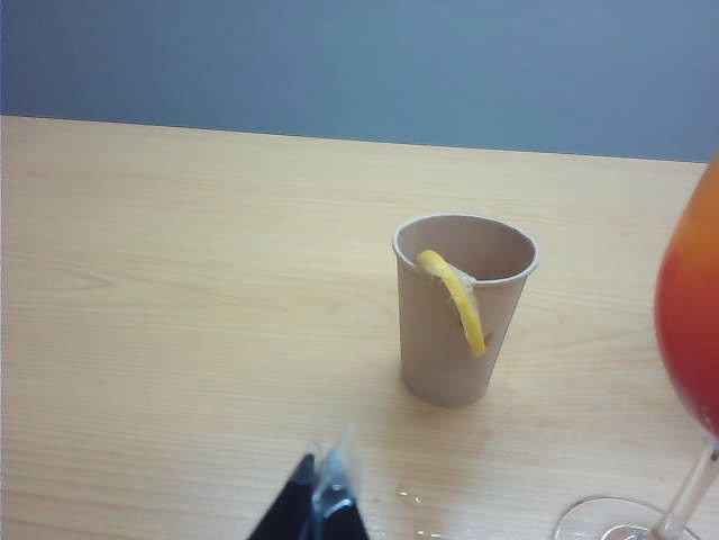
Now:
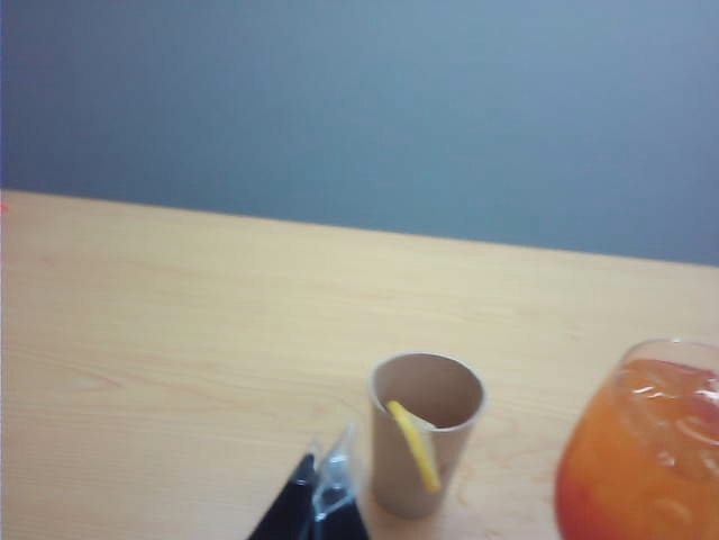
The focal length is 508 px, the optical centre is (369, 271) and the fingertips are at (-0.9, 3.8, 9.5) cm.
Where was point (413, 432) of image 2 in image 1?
[452, 275]
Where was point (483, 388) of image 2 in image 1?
[535, 246]
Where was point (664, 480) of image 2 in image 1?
out of view
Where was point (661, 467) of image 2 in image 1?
out of view
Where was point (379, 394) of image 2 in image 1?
[406, 251]
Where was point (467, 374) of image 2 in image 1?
[514, 232]
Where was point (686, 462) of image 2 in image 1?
out of view
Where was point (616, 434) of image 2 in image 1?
out of view
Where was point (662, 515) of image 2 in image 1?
out of view
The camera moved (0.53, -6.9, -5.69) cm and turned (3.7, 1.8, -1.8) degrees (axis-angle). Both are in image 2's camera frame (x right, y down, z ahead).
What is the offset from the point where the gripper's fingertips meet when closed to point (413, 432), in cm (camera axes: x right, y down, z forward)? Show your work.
Same point in image 1: (452, 275)
Lens distortion: small
Corrected for the turn = (452, 275) rotated by (-3.7, -1.8, 1.8) degrees = (435, 310)
Shift in y = 310 - 432 = -122 px
Pixels from centre = 310 - 271 = 39 px
Depth = (focal length * move down - pixels from centre * move ahead) / shift = (508 * (-6.9) - 39 * (-5.69)) / (-122) = (-3505.2 - (-221.91)) / (-122) = -3283.29 / (-122) = 26.9 cm
Right of the camera = (x - centre x) * depth / focal length = (413 - 369) * 26.9 / 508 = 2.3 cm
Down from the camera = (y - centre y) * depth / focal length = (432 - 271) * 26.9 / 508 = 8.5 cm
Offset = (right, down, depth) - fingertips = (2.3, 8.5, 26.9) - (-0.9, 3.8, 9.5) = (3.2, 4.7, 17.4) cm
Is that point where the fingertips would close? no
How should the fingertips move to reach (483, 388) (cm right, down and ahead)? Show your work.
Same point in image 1: (535, 246)
Lens distortion: small
Corrected for the turn = (535, 246) rotated by (-3.7, -1.8, 1.8) degrees = (518, 284)
Shift in y = 284 - 388 = -104 px
Pixels from centre = 284 - 271 = 13 px
Depth = (focal length * move down - pixels from centre * move ahead) / shift = (508 * (-6.9) - 13 * (-5.69)) / (-104) = (-3505.2 - (-73.97)) / (-104) = -3431.23 / (-104) = 33.0 cm
Right of the camera = (x - centre x) * depth / focal length = (483 - 369) * 33.0 / 508 = 7.4 cm
Down from the camera = (y - centre y) * depth / focal length = (388 - 271) * 33.0 / 508 = 7.6 cm
Offset = (right, down, depth) - fingertips = (7.4, 7.6, 33.0) - (-0.9, 3.8, 9.5) = (8.3, 3.8, 23.5) cm
Is that point where the fingertips would close? no
